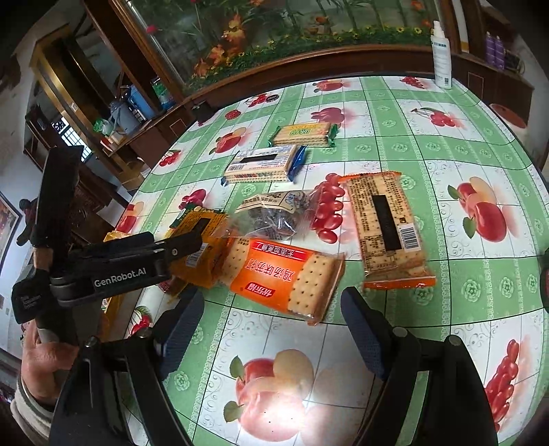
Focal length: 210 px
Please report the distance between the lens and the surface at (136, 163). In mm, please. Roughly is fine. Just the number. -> 1743
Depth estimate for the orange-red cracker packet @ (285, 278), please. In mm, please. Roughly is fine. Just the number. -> 169
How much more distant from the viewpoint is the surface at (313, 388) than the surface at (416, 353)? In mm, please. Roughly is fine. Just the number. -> 71
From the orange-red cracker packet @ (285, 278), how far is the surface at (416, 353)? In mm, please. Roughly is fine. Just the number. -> 122
